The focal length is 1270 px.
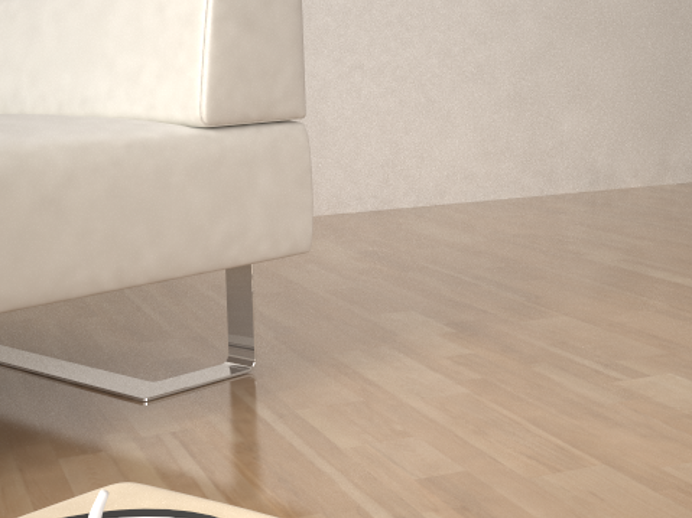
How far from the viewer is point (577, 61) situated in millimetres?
3880

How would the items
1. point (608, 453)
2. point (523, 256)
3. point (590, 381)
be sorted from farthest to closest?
point (523, 256) > point (590, 381) > point (608, 453)

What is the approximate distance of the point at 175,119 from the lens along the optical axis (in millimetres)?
1668

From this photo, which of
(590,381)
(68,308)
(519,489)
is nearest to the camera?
(519,489)

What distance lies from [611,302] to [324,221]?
1.37 metres

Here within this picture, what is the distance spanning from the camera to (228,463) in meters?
1.51

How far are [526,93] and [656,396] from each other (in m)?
2.26

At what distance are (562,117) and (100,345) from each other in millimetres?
2125

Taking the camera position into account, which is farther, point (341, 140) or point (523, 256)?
point (341, 140)

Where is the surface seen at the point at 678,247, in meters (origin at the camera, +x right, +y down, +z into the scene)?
(0.75, -0.02, 2.83)

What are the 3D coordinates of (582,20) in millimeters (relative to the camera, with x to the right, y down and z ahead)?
(741, -741, 3869)

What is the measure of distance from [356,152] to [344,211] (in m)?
0.17

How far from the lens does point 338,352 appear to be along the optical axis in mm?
2013

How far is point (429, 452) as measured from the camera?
1.51 m

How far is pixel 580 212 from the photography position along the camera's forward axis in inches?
137

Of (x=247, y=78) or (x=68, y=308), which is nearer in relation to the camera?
(x=247, y=78)

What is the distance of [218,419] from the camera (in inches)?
66.6

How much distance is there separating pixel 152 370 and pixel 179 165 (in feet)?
1.51

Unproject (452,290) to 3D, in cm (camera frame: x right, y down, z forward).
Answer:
(21, 6, 246)

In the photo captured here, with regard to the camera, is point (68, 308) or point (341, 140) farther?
point (341, 140)

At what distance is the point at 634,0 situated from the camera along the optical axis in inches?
154

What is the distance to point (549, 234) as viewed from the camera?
311 centimetres
